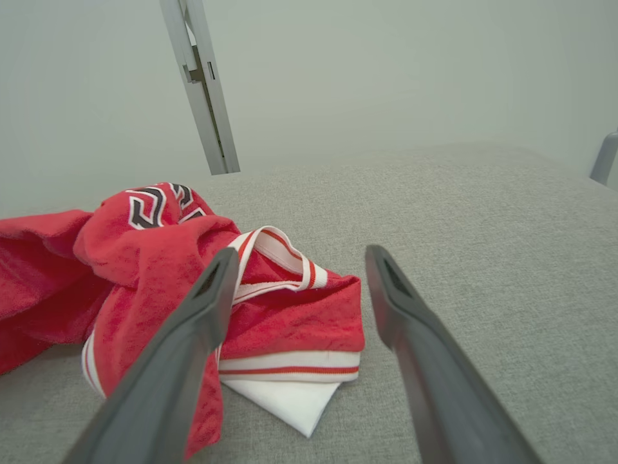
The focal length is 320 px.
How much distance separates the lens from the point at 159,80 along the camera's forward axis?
0.670m

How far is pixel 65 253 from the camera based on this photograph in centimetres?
16.6

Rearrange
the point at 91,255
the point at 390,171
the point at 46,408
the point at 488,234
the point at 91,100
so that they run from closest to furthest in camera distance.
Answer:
the point at 91,255 → the point at 46,408 → the point at 488,234 → the point at 390,171 → the point at 91,100

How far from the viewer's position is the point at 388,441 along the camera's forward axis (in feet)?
0.559

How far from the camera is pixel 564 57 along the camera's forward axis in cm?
70.4

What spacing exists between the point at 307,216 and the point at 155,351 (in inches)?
10.96

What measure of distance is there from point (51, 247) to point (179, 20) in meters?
0.642

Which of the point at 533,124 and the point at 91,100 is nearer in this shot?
the point at 91,100

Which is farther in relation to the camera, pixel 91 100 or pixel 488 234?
pixel 91 100

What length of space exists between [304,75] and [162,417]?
29.00 inches

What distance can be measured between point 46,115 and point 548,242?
955mm

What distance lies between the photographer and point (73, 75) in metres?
0.647

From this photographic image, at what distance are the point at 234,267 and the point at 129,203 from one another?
11.8 centimetres

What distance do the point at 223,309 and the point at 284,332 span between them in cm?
11.1

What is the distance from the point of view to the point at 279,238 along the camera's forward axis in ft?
0.707

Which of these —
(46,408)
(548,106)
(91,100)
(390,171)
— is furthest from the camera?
(548,106)

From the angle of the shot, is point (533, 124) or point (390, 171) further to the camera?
point (533, 124)

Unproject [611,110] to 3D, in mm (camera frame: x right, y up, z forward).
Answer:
(733, 294, 776)

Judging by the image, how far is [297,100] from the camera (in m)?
0.716

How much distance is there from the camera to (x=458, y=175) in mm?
398

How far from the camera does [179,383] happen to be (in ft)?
0.207

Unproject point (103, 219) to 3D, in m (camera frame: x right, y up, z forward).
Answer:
(-0.112, 0.007, 0.165)

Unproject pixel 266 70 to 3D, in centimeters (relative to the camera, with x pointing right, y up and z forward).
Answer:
(-9.3, 35.0, 67.8)
